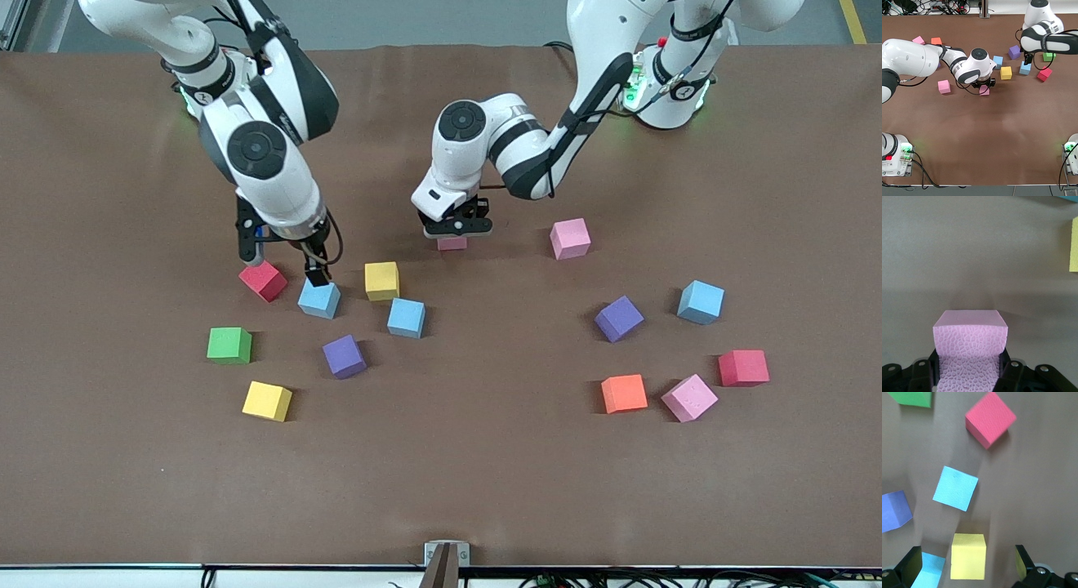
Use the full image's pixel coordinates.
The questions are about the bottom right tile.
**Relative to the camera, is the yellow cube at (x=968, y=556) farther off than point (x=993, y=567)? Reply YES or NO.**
NO

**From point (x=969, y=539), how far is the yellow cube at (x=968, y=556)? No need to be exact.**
3 cm

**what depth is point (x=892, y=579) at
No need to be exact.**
10 cm

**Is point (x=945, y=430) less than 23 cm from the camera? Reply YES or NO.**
NO

